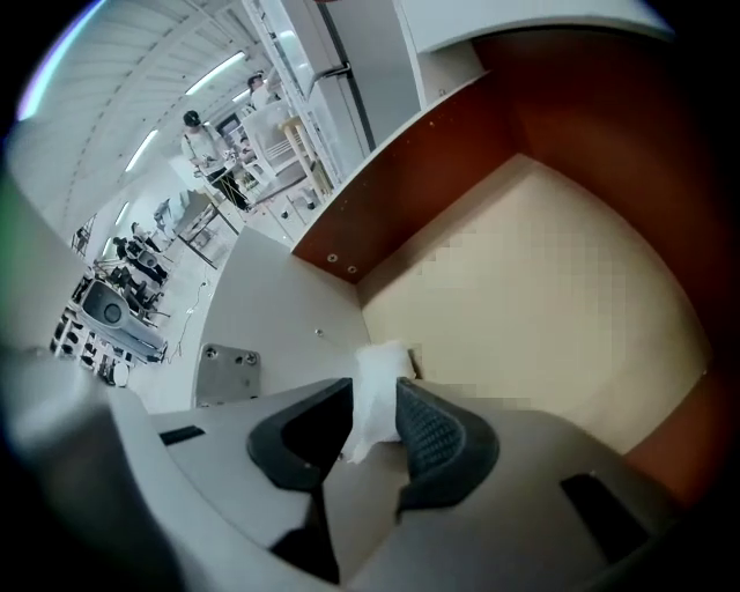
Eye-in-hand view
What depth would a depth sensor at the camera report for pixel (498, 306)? around 11.8 centimeters
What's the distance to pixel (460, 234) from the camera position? around 15.6 centimeters
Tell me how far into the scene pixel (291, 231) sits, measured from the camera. around 135.6 centimeters
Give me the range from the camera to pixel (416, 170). around 13.9 centimeters
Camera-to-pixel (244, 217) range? around 204.7 centimeters
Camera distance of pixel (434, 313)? around 15.2 centimeters
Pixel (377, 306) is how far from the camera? around 19.9 centimeters
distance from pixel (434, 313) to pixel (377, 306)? around 6.8 centimeters
